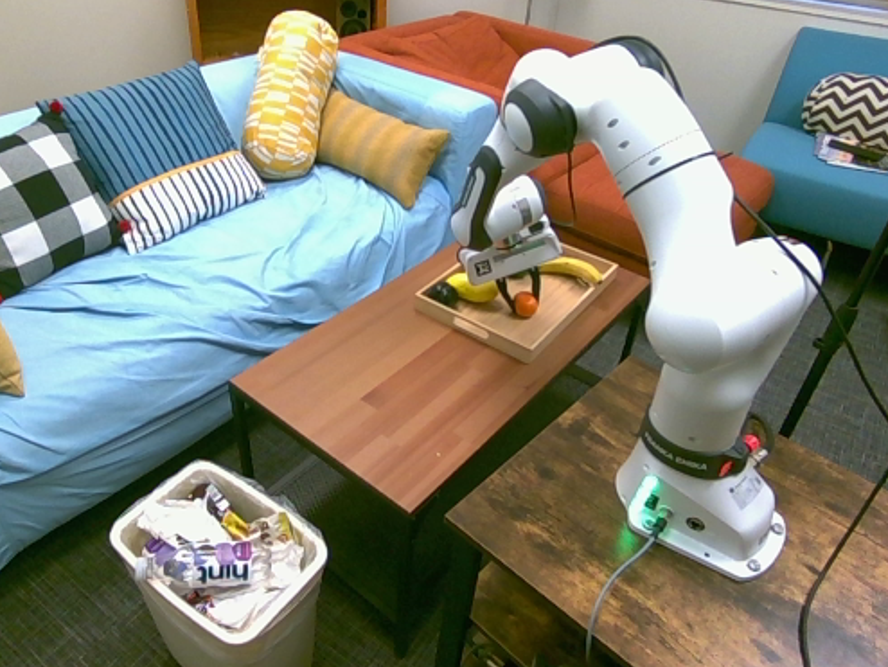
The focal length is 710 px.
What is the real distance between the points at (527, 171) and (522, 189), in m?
0.147
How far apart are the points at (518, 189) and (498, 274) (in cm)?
23.2
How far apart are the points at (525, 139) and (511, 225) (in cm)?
21.8
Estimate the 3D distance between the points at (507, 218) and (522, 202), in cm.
4.1
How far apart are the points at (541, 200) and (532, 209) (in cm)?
2.4
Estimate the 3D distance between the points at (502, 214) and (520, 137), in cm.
19.6
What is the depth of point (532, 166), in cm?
112.5
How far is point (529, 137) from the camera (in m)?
1.084
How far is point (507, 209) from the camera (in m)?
1.267
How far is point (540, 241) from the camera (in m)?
1.435
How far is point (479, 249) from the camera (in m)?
1.288
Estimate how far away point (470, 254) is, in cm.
144.2
